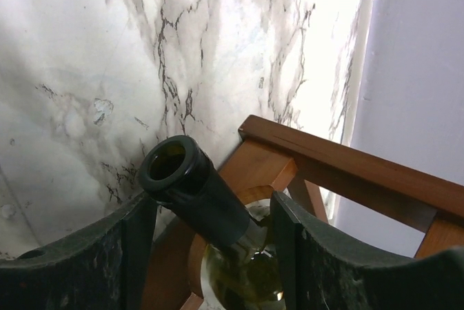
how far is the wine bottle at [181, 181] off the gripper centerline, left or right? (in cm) Left 1.2cm.
